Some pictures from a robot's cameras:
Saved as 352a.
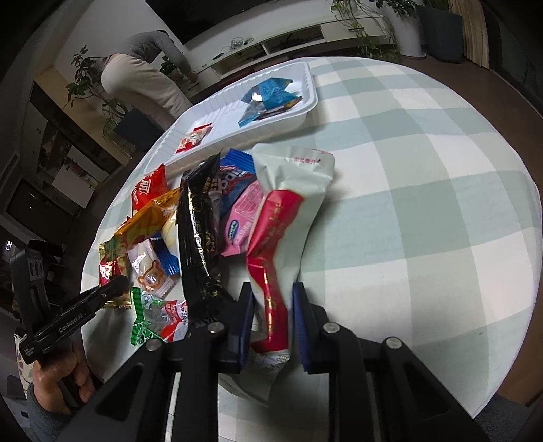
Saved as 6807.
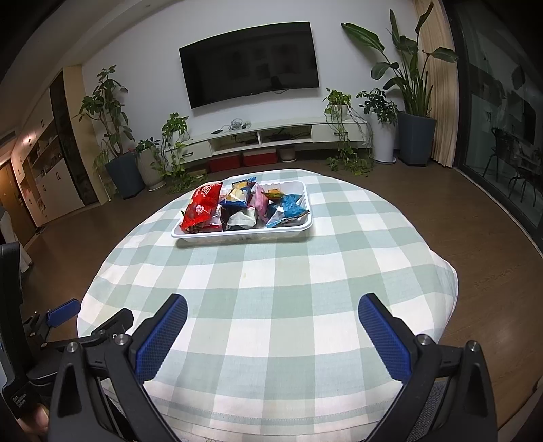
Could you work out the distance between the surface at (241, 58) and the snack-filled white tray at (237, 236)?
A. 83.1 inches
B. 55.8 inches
A
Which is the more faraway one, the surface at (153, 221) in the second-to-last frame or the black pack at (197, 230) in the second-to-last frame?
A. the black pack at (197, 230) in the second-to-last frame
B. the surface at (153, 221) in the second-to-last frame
B
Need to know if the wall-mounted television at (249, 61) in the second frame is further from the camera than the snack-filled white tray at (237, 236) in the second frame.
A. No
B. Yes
B
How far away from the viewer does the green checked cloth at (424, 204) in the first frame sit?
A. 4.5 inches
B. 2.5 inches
A
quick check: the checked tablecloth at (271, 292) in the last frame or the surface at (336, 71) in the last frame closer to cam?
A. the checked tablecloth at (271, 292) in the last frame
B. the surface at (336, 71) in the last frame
A
